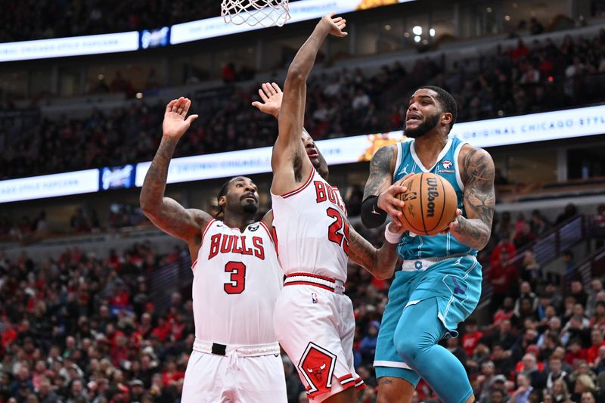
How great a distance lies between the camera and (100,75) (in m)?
38.1

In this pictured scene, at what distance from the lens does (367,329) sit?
15.0 meters

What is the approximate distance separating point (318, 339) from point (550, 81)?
18.2 meters

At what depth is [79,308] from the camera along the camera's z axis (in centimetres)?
2173

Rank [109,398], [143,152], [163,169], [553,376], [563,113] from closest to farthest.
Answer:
[163,169]
[553,376]
[109,398]
[563,113]
[143,152]

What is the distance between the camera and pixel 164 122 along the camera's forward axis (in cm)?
716

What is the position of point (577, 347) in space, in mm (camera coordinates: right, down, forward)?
(3856, 2047, 12117)

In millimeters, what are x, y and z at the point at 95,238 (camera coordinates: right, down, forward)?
(-6955, 1246, 29047)

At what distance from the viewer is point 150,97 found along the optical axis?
3384 cm

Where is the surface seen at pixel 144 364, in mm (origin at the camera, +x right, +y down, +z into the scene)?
(-3024, 3103, 16484)

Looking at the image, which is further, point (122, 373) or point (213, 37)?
point (213, 37)

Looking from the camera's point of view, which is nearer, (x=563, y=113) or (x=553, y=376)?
(x=553, y=376)

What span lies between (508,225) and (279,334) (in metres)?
14.0

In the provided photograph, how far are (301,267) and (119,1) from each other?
32919 millimetres

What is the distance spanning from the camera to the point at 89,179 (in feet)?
98.3

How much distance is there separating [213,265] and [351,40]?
26.0m

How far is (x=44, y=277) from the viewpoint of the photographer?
25094mm

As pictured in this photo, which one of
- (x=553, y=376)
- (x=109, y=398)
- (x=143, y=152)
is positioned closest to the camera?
(x=553, y=376)

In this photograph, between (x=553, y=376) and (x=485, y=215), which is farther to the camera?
(x=553, y=376)

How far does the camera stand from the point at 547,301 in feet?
45.4

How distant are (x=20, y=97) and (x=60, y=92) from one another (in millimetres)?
1949

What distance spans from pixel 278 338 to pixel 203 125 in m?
24.6

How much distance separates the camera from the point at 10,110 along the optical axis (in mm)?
34625
